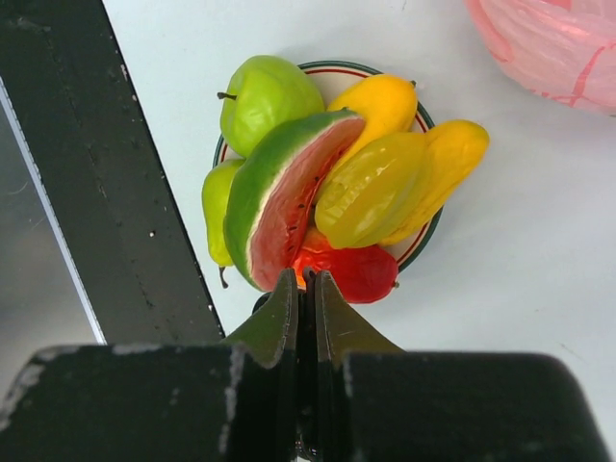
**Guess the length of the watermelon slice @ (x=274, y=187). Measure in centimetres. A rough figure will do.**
12 cm

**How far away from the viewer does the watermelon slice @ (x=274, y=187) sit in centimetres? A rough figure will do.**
23 cm

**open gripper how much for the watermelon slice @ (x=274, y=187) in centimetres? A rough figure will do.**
6 cm

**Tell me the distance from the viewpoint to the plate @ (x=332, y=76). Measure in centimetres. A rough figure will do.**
32 cm

